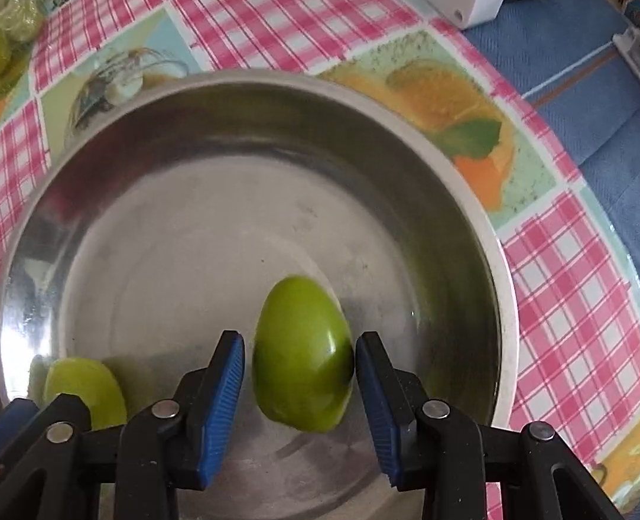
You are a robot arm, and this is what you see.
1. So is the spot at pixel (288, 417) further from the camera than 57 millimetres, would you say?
Yes
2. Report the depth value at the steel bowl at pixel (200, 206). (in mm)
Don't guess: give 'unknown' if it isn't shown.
163 millimetres
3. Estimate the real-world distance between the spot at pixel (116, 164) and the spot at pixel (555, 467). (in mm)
203 millimetres
